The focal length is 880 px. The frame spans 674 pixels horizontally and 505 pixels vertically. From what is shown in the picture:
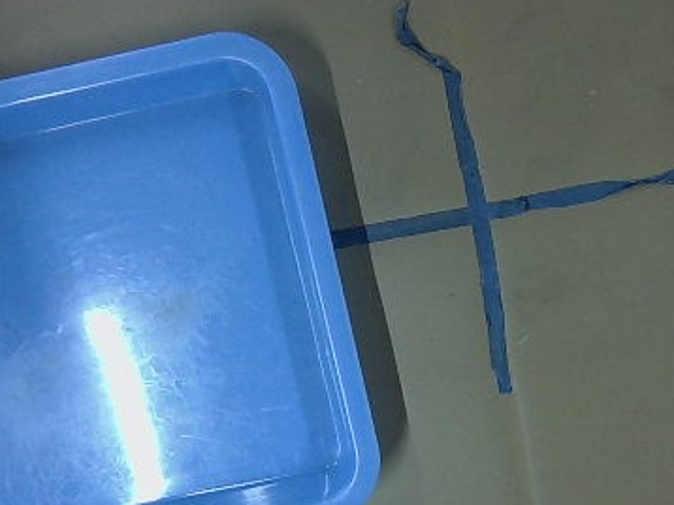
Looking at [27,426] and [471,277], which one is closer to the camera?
[471,277]

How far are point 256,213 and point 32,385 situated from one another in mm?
162

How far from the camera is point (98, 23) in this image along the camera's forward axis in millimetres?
496

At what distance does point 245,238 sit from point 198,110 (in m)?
0.07

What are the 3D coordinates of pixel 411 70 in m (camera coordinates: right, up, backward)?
(0.040, 0.098, -0.475)

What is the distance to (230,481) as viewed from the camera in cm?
50.8

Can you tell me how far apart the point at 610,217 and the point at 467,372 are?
0.12 metres

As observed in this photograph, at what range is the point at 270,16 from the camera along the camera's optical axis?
48.3cm

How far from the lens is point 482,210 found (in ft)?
1.56

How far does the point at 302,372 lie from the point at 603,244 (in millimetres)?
182

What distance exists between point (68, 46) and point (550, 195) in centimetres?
27.3

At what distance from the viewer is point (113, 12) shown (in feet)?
1.62

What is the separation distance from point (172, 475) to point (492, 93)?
28.1 cm

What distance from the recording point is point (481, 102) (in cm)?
47.1

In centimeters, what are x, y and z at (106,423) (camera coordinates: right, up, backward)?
(-13.0, -9.7, -51.4)

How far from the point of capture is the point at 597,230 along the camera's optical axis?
468 mm

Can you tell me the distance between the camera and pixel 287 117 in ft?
1.50

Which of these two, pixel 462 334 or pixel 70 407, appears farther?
pixel 70 407

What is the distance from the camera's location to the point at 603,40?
459mm

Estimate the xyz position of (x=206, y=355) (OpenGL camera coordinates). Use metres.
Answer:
(-0.073, -0.058, -0.503)

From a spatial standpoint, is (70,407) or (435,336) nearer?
(435,336)
